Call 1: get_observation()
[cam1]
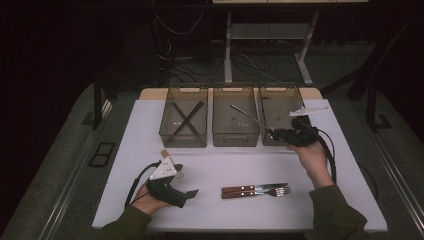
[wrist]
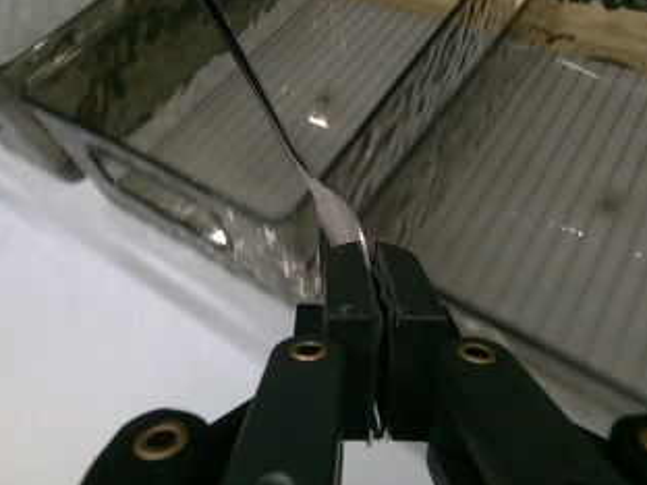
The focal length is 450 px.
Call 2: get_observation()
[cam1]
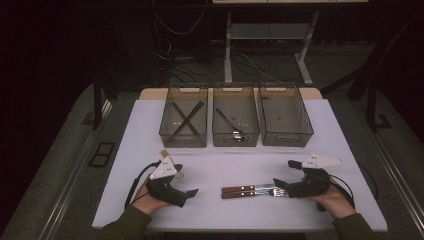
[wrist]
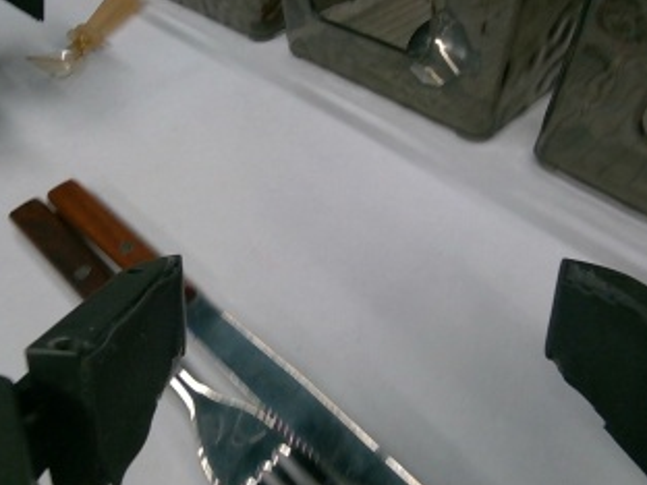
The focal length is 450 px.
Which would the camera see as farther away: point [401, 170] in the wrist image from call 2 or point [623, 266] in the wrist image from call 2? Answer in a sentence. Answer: Point [401, 170] in the wrist image from call 2 is the more distant one.
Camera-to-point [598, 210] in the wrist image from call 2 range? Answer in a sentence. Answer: It's roughly 7.1 inches from the lens.
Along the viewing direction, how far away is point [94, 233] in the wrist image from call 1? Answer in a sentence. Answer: It's about 10.0 inches away.
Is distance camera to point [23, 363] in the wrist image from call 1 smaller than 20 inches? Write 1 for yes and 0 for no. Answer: 1
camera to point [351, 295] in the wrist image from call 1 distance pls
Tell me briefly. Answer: Estimated at 3.2 inches.
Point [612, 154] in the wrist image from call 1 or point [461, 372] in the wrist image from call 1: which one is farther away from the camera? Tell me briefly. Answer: Point [612, 154] in the wrist image from call 1.
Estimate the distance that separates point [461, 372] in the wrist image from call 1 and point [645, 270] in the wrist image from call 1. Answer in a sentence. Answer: The distance is about 7.5 inches.
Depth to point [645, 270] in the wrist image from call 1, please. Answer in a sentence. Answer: Its depth is about 8.1 inches.
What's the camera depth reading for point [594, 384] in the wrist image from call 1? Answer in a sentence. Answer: It's 3.8 inches away.
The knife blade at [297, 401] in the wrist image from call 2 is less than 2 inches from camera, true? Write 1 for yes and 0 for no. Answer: 0
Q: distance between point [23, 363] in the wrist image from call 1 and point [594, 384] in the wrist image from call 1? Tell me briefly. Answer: Straight line: 9.4 inches.
